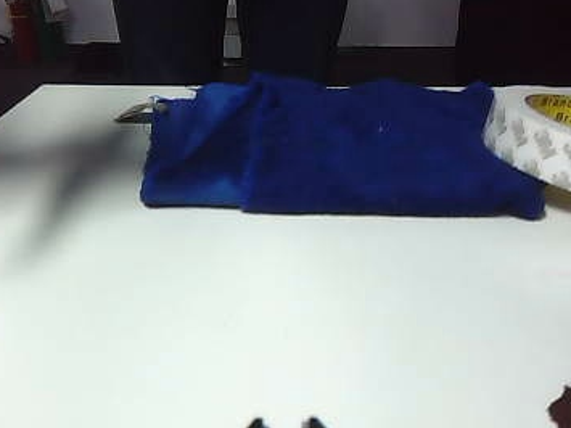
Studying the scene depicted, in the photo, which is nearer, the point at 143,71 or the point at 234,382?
the point at 234,382

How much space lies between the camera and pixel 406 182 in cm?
36.8

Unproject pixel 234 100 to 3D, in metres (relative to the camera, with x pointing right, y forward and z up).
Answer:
(-0.036, 0.519, 0.080)

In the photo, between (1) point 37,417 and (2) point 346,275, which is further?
(2) point 346,275

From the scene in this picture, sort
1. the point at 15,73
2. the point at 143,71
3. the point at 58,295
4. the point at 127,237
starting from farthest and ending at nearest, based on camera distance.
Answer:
the point at 15,73 → the point at 143,71 → the point at 127,237 → the point at 58,295

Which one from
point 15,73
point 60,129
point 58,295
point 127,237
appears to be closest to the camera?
point 58,295

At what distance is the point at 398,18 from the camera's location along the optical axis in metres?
3.473

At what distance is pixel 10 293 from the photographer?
1.001 ft

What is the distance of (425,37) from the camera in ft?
11.431

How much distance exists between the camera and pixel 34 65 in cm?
342.8

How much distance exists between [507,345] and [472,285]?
4.1 centimetres

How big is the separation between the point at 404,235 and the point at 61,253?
161mm

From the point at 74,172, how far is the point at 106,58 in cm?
331.7

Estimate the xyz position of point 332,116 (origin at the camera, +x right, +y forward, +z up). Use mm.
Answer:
(29, 452, 60)

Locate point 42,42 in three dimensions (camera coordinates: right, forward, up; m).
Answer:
(-1.194, 3.627, 0.840)

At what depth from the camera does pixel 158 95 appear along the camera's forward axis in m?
0.570

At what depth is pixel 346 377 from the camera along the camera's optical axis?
0.256 m

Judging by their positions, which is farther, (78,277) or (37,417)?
(78,277)

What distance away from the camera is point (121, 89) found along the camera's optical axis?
0.576 meters

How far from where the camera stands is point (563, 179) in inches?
14.13

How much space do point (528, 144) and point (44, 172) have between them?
267 millimetres

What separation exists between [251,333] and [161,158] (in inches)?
6.90

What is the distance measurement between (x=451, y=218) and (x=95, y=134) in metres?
0.242
